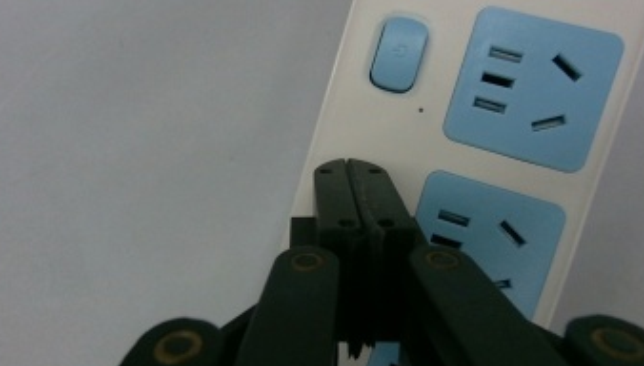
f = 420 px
the power strip at (500,81) distance from lens: 0.10 metres
depth of the surface at (463,239): 0.11 metres
farther target (the surface at (246,18), the surface at (462,21)): the surface at (246,18)
the surface at (239,161) z distance from camera: 0.14 metres
estimated depth of the surface at (0,96): 0.16 metres
